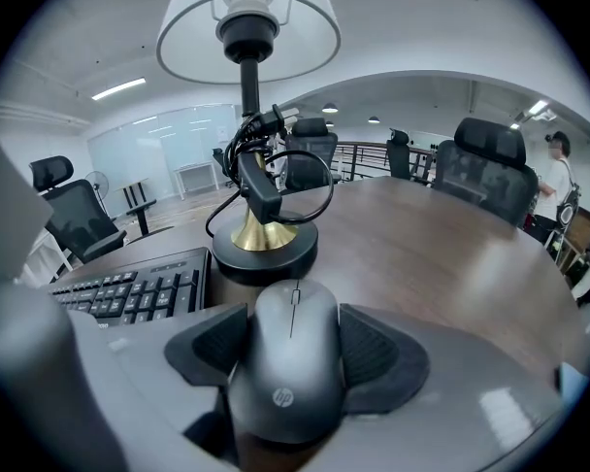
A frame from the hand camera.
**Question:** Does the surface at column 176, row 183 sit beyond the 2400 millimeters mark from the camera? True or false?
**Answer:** true

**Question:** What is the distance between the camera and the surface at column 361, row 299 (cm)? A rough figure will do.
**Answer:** Roughly 13 centimeters from the viewpoint.

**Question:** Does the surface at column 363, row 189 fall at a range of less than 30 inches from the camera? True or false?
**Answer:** true

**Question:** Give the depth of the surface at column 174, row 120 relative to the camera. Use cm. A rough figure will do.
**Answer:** About 270 centimeters from the camera.

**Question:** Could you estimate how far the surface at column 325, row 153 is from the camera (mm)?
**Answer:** I'd estimate 1273 millimeters.

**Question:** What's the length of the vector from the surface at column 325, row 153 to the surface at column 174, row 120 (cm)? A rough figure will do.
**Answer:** Just about 463 centimeters.

